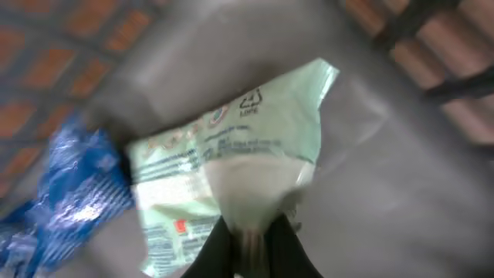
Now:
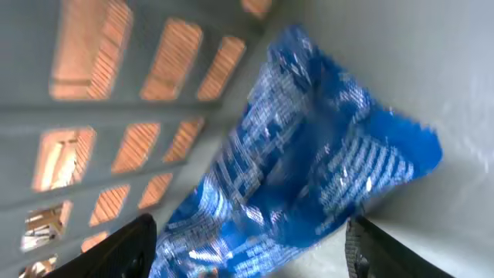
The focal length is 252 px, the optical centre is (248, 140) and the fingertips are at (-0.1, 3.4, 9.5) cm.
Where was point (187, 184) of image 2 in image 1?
[21, 195]
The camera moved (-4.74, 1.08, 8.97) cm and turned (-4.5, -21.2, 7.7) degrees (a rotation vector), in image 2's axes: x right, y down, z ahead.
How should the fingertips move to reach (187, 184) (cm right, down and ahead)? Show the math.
In image 1: (21, 195)
Lens distortion: small, but the shift is too small to rely on once the turn is undone
Depth by eye ≈ 13.6 cm
Right of the camera = (x - centre x) × depth / focal length = (187 - 248) × 13.6 / 252 = -3.3 cm
Down from the camera = (y - centre y) × depth / focal length = (184 - 140) × 13.6 / 252 = 2.4 cm
From the fingertips = (right, down, depth) - fingertips = (-3.3, 2.4, 13.6) - (-0.1, 3.4, 9.5) = (-3.2, -1.0, 4.1) cm
Between the fingers? no
